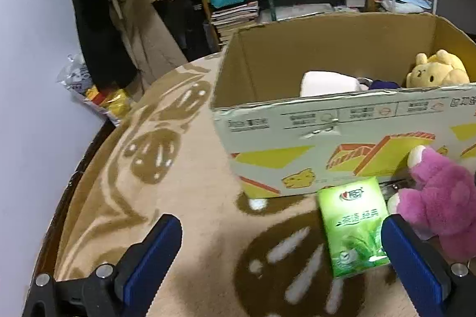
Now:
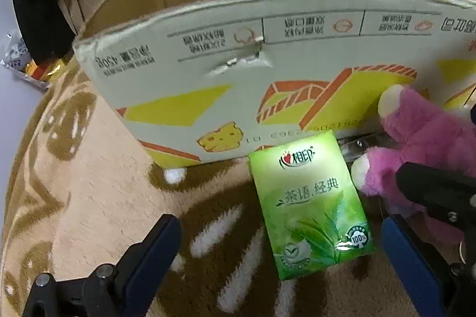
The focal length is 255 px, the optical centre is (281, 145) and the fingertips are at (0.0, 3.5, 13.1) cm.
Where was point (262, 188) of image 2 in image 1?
[326, 214]
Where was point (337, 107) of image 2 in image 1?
[380, 160]
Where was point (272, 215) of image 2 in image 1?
[332, 232]
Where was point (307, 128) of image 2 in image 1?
[359, 174]
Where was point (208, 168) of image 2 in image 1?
[284, 199]
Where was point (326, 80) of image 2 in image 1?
[373, 143]
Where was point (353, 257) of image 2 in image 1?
[385, 264]
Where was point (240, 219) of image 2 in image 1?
[307, 236]
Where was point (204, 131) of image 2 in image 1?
[289, 173]
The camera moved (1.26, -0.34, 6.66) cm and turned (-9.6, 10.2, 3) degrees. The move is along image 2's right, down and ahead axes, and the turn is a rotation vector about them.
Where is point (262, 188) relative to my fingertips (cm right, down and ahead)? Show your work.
Match in image 1: (326, 214)
Lens distortion: too large to triangulate
Depth by eye ≈ 13.5 cm
Right of the camera = (x − centre x) × depth ÷ focal length = (262 − 281) × 13.5 ÷ 255 = -1.0 cm
Down from the camera = (y − centre y) × depth ÷ focal length = (188 − 145) × 13.5 ÷ 255 = 2.3 cm
Offset = (right, down, depth) − fingertips = (-1.0, 2.3, 13.5) − (0.0, 3.5, 13.1) = (-1.0, -1.2, 0.4) cm
Between the fingers? maybe
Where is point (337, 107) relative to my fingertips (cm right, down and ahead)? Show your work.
Match in image 1: (380, 160)
Lens distortion: small
Without the rotation = (380, 160) rotated by (9.6, -10.2, -3) degrees = (330, 114)
Shift in x = 330 − 337 = -7 px, too small to triangulate
Depth by eye ≈ 13.9 cm
Right of the camera = (x − centre x) × depth ÷ focal length = (337 − 281) × 13.9 ÷ 255 = 3.1 cm
Down from the camera = (y − centre y) × depth ÷ focal length = (107 − 145) × 13.9 ÷ 255 = -2.1 cm
Offset = (right, down, depth) − fingertips = (3.1, -2.1, 13.9) − (0.0, 3.5, 13.1) = (3.1, -5.6, 0.8) cm
Between the fingers? no
